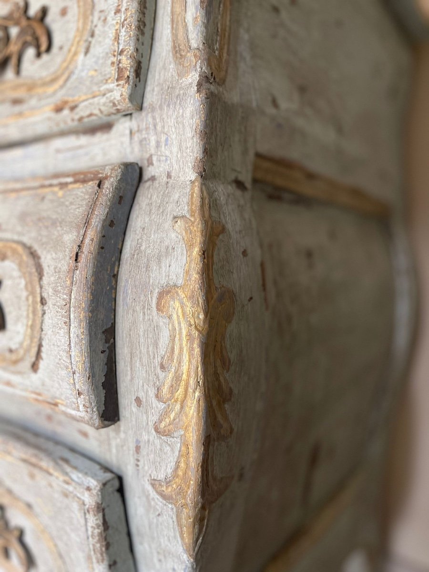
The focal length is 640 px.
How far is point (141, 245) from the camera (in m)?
0.41
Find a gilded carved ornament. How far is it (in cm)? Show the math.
Location: (194, 374)
Opposite edges: (191, 557), (200, 179)
Size in the image = sqrt((200 - 191)**2 + (557 - 179)**2) = 378 px
Physical size ~ 23.0 cm
Depth = focal length * physical size / size in the image = 640 * 23.0 / 378 = 38.9 cm
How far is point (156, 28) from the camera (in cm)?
42.2
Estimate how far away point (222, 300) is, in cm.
39.5
